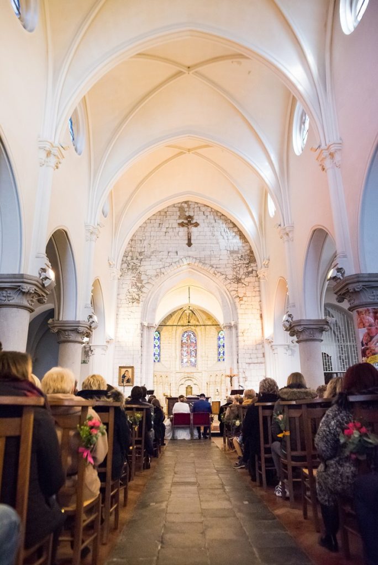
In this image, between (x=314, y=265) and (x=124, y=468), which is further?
(x=314, y=265)

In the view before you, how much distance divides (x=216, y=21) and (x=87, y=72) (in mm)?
3414

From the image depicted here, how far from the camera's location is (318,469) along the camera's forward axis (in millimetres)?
3443

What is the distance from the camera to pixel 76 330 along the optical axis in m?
11.4

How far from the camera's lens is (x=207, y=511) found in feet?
15.5

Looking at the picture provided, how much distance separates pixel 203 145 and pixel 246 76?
433 centimetres

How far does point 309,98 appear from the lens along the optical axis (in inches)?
373

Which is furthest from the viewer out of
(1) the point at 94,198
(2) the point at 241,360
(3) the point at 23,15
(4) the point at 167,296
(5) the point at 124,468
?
(4) the point at 167,296

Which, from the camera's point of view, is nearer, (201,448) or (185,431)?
(201,448)

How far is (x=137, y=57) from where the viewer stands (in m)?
11.5

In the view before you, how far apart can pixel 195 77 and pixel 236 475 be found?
1124cm

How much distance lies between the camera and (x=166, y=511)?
4770mm

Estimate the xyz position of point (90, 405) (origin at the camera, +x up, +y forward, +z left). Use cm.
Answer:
(-92, 307, 73)

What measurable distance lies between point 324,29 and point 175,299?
67.3ft

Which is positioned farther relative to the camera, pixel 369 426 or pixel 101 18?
pixel 101 18

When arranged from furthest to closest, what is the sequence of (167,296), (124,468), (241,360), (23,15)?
(167,296), (241,360), (23,15), (124,468)

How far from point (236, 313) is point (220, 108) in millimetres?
8174

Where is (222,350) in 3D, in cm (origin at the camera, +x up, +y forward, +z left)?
(-500, 3012, -249)

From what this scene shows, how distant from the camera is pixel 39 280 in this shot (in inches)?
312

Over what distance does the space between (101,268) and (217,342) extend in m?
17.0

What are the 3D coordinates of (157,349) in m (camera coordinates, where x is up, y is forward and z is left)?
(-4.97, 30.44, 2.35)

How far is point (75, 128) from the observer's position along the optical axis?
11945mm

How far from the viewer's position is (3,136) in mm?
7160
